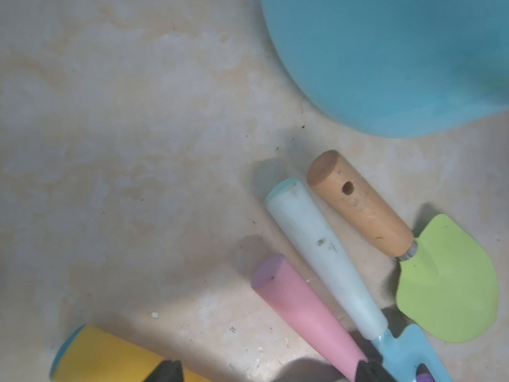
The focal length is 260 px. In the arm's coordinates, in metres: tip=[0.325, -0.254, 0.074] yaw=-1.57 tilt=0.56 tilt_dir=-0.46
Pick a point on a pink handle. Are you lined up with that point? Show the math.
Pink handle: at (302, 312)
Where the gripper would land: (235, 316)
Error right in the image ≈ 0.034 m
Error up in the image ≈ 0.006 m
Image right, in the arm's axes = (cos(yaw), sin(yaw)) = (cos(-1.57), sin(-1.57)) = (0.001, -1.000)
Image up, in the arm's axes = (-sin(yaw), cos(yaw)) = (1.000, 0.001)
Move = error right × image right + error up × image up = 0.034 × (0.001, -1.000) + 0.006 × (1.000, 0.001) = (0.006, -0.034) m
New position = tip + move = (0.325, -0.254) + (0.006, -0.034) = (0.331, -0.288) m
Distance to move = √(0.006² + (-0.034)²) = 0.035 m
Lined up (within 0.02 m)? 0.035 ≥ 0.02, so no
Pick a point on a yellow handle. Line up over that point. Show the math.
Yellow handle: at (124, 372)
Where the gripper would land: (235, 316)
Error right in the image ≈ -0.055 m
Error up in the image ≈ -0.014 m
Image right, in the arm's axes = (cos(yaw), sin(yaw)) = (cos(-1.57), sin(-1.57)) = (0.001, -1.000)
Image up, in the arm's axes = (-sin(yaw), cos(yaw)) = (1.000, 0.001)
Move = error right × image right + error up × image up = -0.055 × (0.001, -1.000) + (-0.014) × (1.000, 0.001) = (-0.014, 0.055) m
New position = tip + move = (0.325, -0.254) + (-0.014, 0.055) = (0.311, -0.199) m
Distance to move = √((-0.014)² + 0.055²) = 0.057 m
Lined up before the move (within 0.02 m)? 0.057 ≥ 0.02, so no
